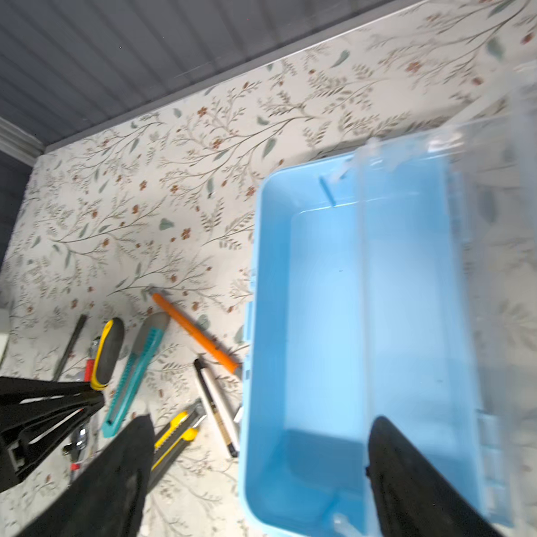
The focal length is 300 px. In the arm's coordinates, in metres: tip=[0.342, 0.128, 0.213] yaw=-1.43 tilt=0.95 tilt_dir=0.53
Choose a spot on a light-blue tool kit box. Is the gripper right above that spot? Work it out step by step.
Light-blue tool kit box: pixel (480, 262)
Spot straight below the gripper: (363, 407)
Gap right in the picture ≈ 0.108 m
Gap up in the picture ≈ 0.105 m
Picture right, in the arm's axes = (cos(yaw), sin(yaw)) = (cos(-1.43), sin(-1.43)) = (0.140, -0.990)
Picture up, in the arm's axes = (-sin(yaw), cos(yaw)) = (0.990, 0.140)
Move = gap right × picture right + gap up × picture up = 0.108 × (0.140, -0.990) + 0.105 × (0.990, 0.140) = (0.119, -0.092) m
Target = tip + move = (0.342, 0.128) + (0.119, -0.092) = (0.461, 0.036) m
Length of the move = √(0.119² + (-0.092)²) = 0.150 m
Lined up (within 0.02 m)? 0.150 ≥ 0.02, so no
